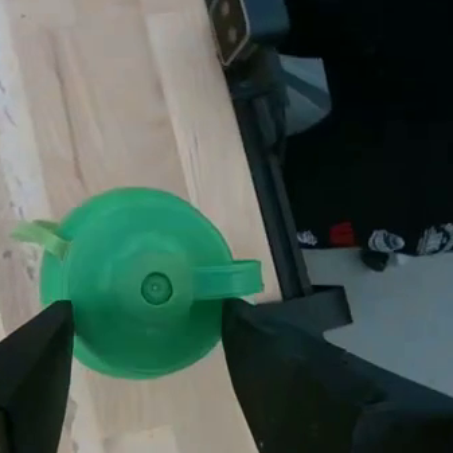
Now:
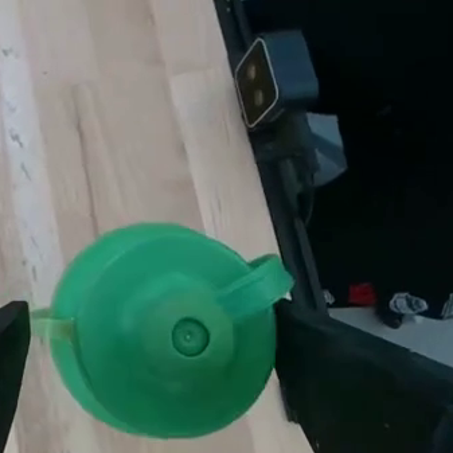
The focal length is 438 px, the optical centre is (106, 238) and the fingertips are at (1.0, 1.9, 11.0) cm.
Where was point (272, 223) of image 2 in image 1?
[246, 159]
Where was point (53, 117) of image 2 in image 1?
[32, 61]
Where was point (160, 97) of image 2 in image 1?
[138, 39]
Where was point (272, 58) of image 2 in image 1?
out of view
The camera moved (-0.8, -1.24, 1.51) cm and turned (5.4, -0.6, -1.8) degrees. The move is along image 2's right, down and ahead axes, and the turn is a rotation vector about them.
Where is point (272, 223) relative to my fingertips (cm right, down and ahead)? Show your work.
Match in image 1: (246, 159)
Lens distortion: small
Corrected for the turn = (246, 159) rotated by (-5.4, 0.6, 1.8) degrees = (251, 205)
Parallax in x = 251 - 272 = -21 px
Pixels from centre = 251 - 106 = 145 px
Depth = (focal length * move right - pixels from centre * move ahead) / parallax = (438 * (-0.8) - 145 * 1.51) / (-21) = (-350.4 - 218.95) / (-21) = -569.35 / (-21) = 27.1 cm
Right of the camera = (x - centre x) * depth / focal length = (272 - 106) * 27.1 / 438 = 10.3 cm
Down from the camera = (y - centre y) * depth / focal length = (223 - 238) * 27.1 / 438 = -0.9 cm
From the fingertips = (right, down, depth) - fingertips = (10.3, -0.9, 27.1) - (1.0, 1.9, 11.0) = (9.3, -2.8, 16.1) cm
Would the fingertips close on that exact spot? no
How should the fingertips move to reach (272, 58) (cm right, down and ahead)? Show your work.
Match in image 1: out of view, so can't triangulate
Depth: about 24.4 cm
Right of the camera = (x - centre x) * depth / focal length = (272 - 106) * 24.4 / 438 = 9.2 cm
Down from the camera = (y - centre y) * depth / focal length = (58 - 238) * 24.4 / 438 = -10.0 cm
From the fingertips = (right, down, depth) - fingertips = (9.2, -10.0, 24.4) - (1.0, 1.9, 11.0) = (8.2, -11.9, 13.4) cm
Would the fingertips close on that exact spot? no
